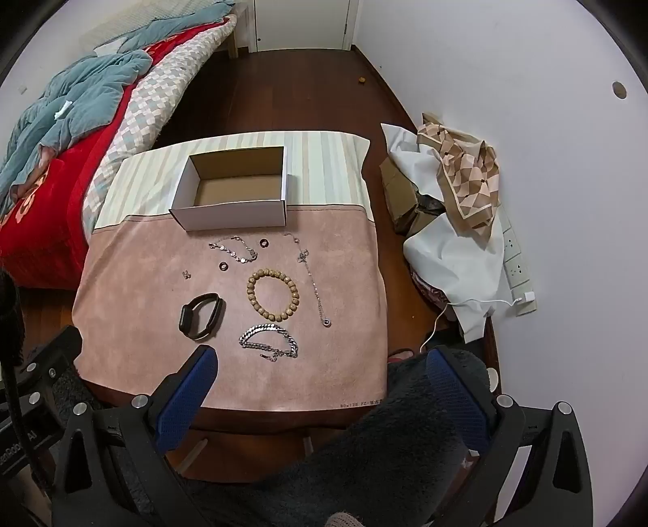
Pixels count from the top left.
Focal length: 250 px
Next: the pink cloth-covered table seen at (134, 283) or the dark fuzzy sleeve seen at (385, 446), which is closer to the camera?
The dark fuzzy sleeve.

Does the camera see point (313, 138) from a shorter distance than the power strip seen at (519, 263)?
Yes.

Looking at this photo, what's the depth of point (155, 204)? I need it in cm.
39.5 centimetres.

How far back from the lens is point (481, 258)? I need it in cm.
68.8 centimetres.

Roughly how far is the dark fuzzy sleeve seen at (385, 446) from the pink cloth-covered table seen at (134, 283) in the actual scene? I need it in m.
0.457 metres.

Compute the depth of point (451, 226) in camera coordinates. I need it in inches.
28.1 inches.

